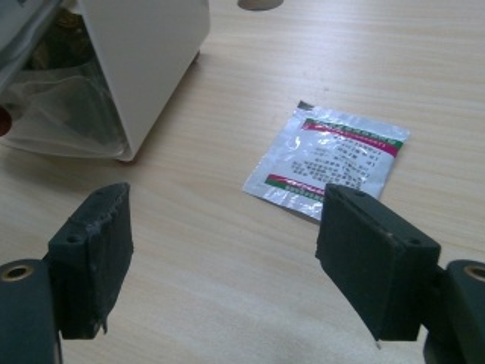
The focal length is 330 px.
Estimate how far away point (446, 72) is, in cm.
24.1
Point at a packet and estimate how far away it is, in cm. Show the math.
Pixel: (337, 147)
Opposite edges: (275, 141), (384, 184)
Apparent span = √((384 - 275)² + (184 - 141)²) = 117 px
Actual span ≈ 6.7 cm
Depth = focal length × actual span / apparent span = 330 × 6.7 / 117 = 18.9 cm
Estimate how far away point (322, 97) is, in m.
0.24
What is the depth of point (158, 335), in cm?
14.8
